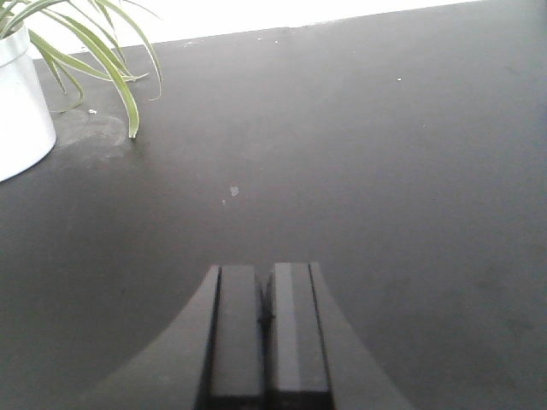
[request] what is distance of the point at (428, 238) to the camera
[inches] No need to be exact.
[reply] The depth of the point at (428, 238) is 12 inches.
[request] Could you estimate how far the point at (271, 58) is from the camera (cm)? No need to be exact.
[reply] The camera is separated from the point at (271, 58) by 64 centimetres.
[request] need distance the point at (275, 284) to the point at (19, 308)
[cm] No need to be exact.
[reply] The distance of the point at (275, 284) from the point at (19, 308) is about 27 centimetres.
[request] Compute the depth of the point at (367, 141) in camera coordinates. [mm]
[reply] In this image, the depth of the point at (367, 141) is roughly 411 millimetres.
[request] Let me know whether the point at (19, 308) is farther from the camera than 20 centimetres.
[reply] Yes
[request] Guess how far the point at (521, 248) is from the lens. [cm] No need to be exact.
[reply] The camera sees the point at (521, 248) at a depth of 28 centimetres.
